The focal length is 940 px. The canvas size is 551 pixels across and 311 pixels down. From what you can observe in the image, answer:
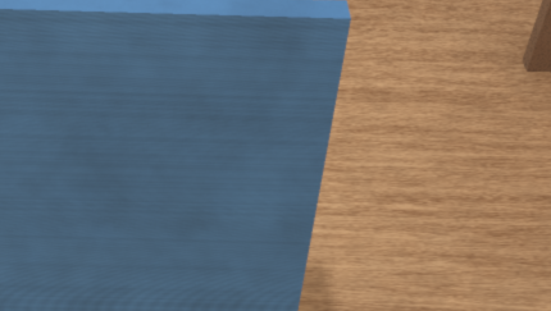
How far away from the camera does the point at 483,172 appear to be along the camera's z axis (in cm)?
233.6

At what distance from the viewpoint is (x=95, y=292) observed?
702 mm

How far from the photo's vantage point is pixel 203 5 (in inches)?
21.61

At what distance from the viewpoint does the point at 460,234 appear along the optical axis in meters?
2.168
